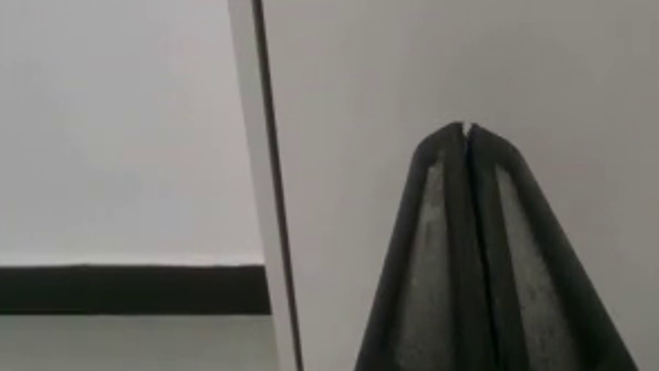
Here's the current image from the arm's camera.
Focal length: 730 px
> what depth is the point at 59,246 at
Close to 788 millimetres.
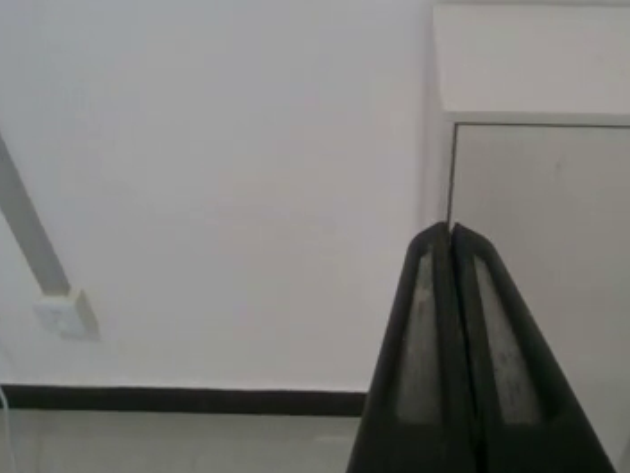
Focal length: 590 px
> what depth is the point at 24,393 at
Close to 1228 millimetres.
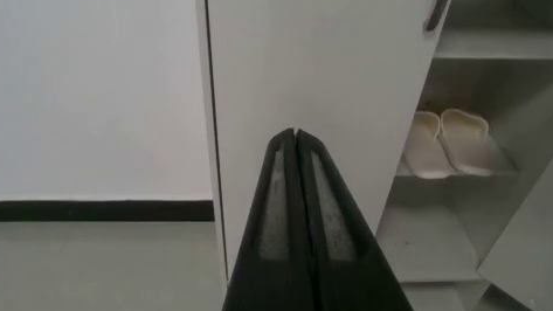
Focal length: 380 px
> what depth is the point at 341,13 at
Close to 410 millimetres.
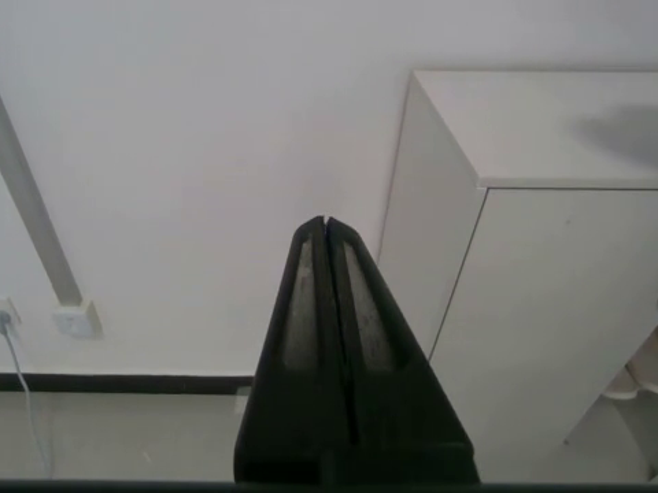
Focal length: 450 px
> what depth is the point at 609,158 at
Close to 441 millimetres.
